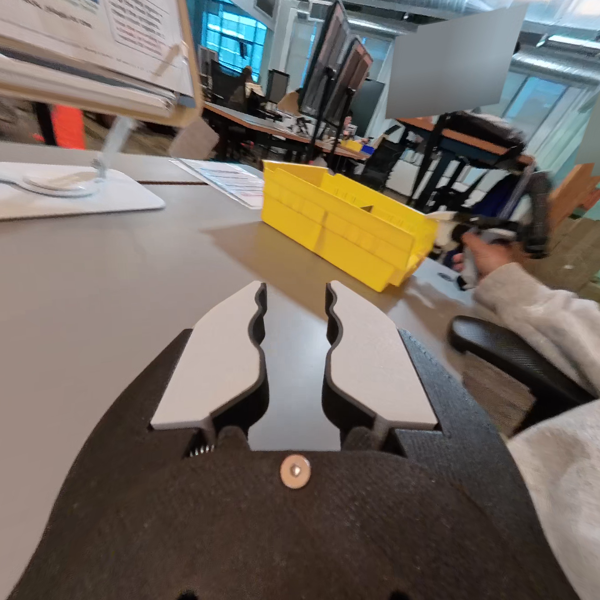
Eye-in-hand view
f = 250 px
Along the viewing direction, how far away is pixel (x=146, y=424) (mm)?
62 millimetres
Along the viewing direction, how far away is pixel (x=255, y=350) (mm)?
83 millimetres
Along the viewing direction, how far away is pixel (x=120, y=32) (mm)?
275 millimetres
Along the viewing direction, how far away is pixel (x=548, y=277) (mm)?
3401 millimetres
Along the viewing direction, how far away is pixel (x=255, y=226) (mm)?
462 millimetres
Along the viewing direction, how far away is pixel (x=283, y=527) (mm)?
43 millimetres
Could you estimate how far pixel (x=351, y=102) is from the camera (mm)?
1267 millimetres
